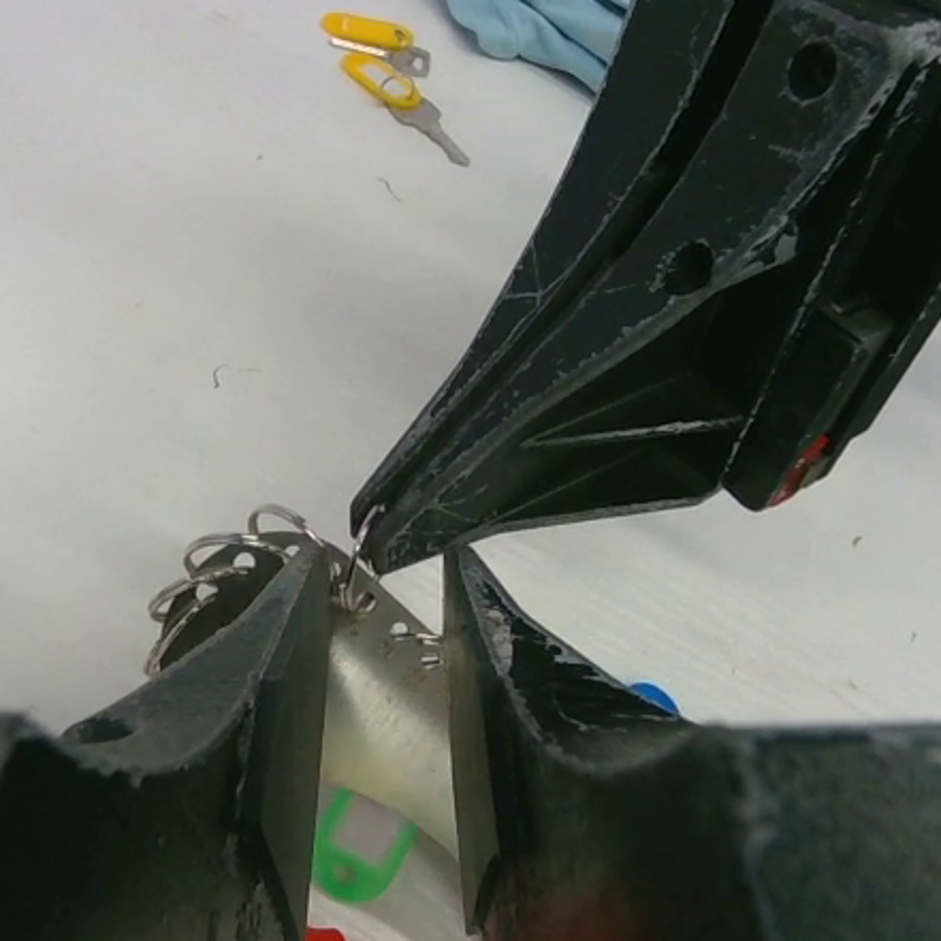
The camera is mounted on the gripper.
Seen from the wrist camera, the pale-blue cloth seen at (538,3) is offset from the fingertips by 82 mm to the right.
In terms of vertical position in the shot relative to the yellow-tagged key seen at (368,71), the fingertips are further down.
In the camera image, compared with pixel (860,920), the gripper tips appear higher.
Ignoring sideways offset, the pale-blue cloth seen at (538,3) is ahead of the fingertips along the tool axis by 393 mm.
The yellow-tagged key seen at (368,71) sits 345 mm from the gripper's fingertips.
